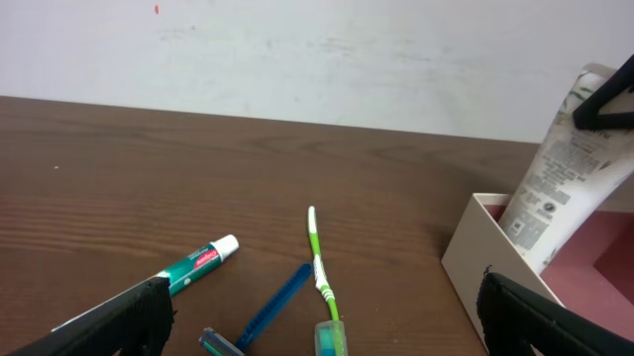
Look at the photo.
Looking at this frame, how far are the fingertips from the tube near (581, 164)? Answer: Close to 0.215 metres.
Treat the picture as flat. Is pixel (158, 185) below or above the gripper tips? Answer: Pixel (158, 185) appears above the gripper tips in the picture.
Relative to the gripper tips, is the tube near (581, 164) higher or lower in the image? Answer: In the image, the tube near (581, 164) appears higher than the gripper tips.
